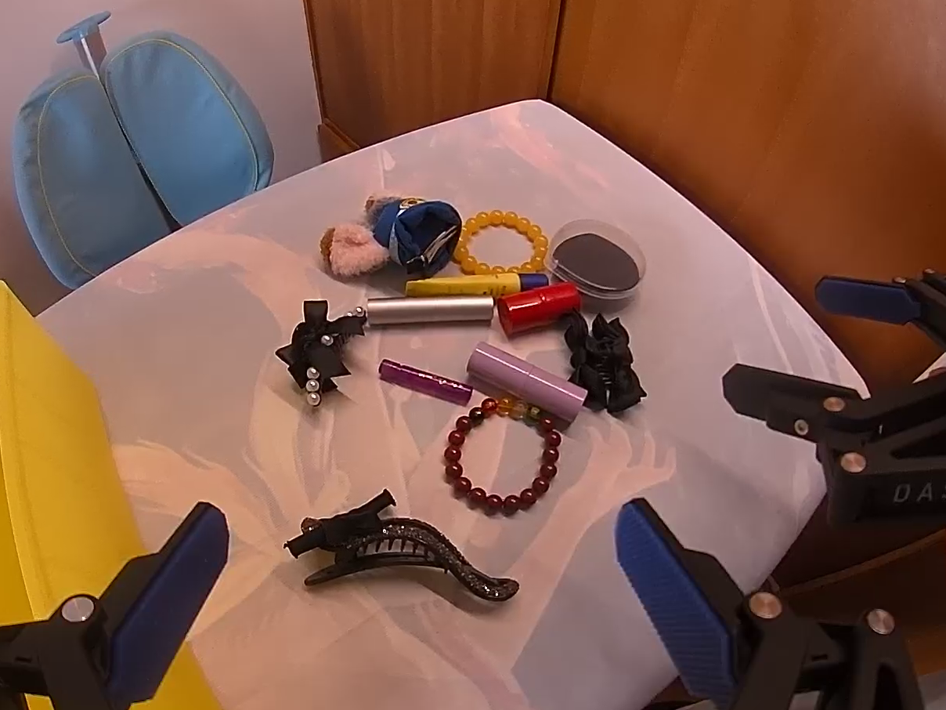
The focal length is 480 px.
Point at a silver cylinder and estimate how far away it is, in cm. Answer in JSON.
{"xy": [449, 307], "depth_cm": 31.7}
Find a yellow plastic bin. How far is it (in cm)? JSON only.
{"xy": [14, 480], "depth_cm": 14.1}
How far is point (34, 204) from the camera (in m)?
0.521
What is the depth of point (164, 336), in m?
0.327
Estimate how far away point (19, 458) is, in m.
0.150
